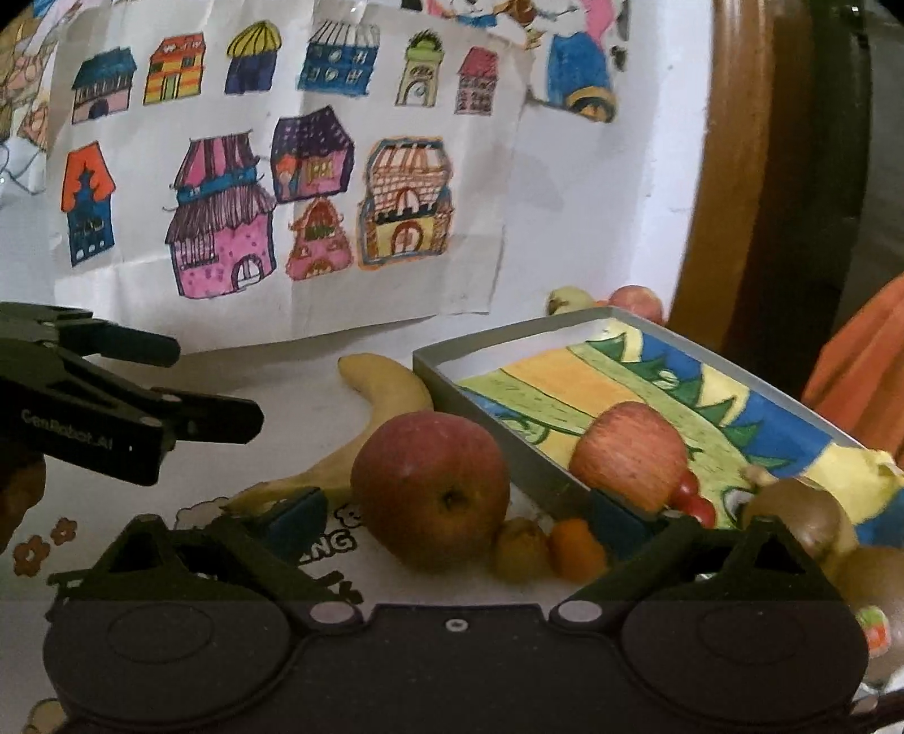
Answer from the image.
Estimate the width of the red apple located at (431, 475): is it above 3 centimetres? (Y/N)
Y
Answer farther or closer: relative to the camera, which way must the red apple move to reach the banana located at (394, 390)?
Farther
